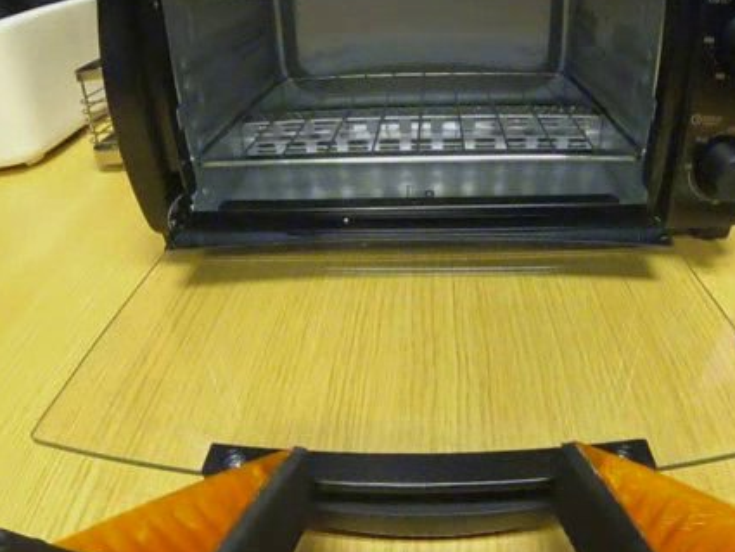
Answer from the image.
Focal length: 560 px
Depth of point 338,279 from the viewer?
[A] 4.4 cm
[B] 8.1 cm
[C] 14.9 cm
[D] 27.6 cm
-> [D] 27.6 cm
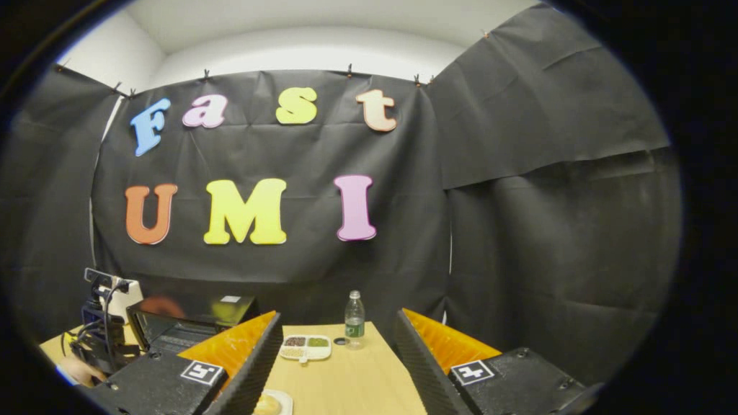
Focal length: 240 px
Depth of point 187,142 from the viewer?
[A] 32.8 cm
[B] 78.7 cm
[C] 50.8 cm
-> [B] 78.7 cm
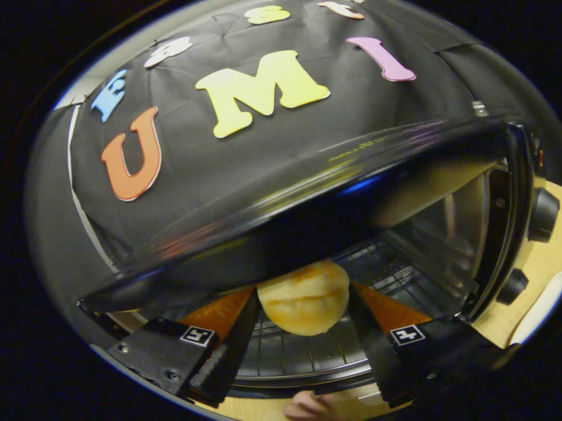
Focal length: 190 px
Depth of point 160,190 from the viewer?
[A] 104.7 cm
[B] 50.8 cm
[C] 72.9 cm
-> [B] 50.8 cm
